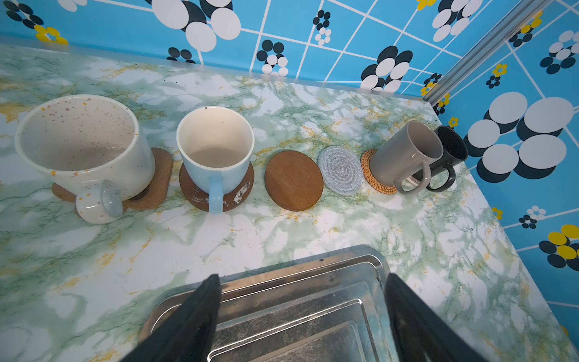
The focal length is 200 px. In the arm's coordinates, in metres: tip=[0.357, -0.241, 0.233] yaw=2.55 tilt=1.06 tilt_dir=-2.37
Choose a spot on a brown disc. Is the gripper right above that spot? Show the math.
Brown disc: pixel (294, 180)
Spot straight below the gripper: (243, 297)
Offset right in the picture: about 0.064 m
Offset up in the picture: about 0.167 m
Picture right, in the arm's axes = (cos(yaw), sin(yaw)) = (cos(2.55), sin(2.55)) = (-0.830, 0.558)
Picture up, in the arm's axes = (-sin(yaw), cos(yaw)) = (-0.558, -0.830)
Move = offset right * picture right + offset up * picture up = 0.064 * (-0.830, 0.558) + 0.167 * (-0.558, -0.830) = (-0.146, -0.103) m
Target = tip + move = (0.357, -0.241) + (-0.146, -0.103) = (0.211, -0.344) m
Distance to move = sqrt((-0.146)^2 + (-0.103)^2) = 0.179 m
Lined up (within 0.02 m)? 0.179 >= 0.02, so no
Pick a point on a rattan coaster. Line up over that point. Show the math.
Rattan coaster: pixel (389, 190)
Spot straight below the gripper: (243, 297)
Offset right in the picture: about 0.278 m
Offset up in the picture: about 0.182 m
Picture right, in the arm's axes = (cos(yaw), sin(yaw)) = (cos(2.55), sin(2.55)) = (-0.830, 0.558)
Picture up, in the arm's axes = (-sin(yaw), cos(yaw)) = (-0.558, -0.830)
Move = offset right * picture right + offset up * picture up = 0.278 * (-0.830, 0.558) + 0.182 * (-0.558, -0.830) = (-0.332, 0.004) m
Target = tip + move = (0.357, -0.241) + (-0.332, 0.004) = (0.025, -0.237) m
Distance to move = sqrt((-0.332)^2 + 0.004^2) = 0.332 m
Lined up already (within 0.02 m)? 0.332 >= 0.02, so no
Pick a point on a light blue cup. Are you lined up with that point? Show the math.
Light blue cup: pixel (216, 140)
Spot straight below the gripper: (243, 297)
Offset right in the picture: about -0.069 m
Offset up in the picture: about 0.173 m
Picture right, in the arm's axes = (cos(yaw), sin(yaw)) = (cos(2.55), sin(2.55)) = (-0.830, 0.558)
Picture up, in the arm's axes = (-sin(yaw), cos(yaw)) = (-0.558, -0.830)
Move = offset right * picture right + offset up * picture up = -0.069 * (-0.830, 0.558) + 0.173 * (-0.558, -0.830) = (-0.039, -0.182) m
Target = tip + move = (0.357, -0.241) + (-0.039, -0.182) = (0.318, -0.423) m
Distance to move = sqrt((-0.039)^2 + (-0.182)^2) = 0.186 m
Lined up (within 0.02 m)? 0.186 >= 0.02, so no
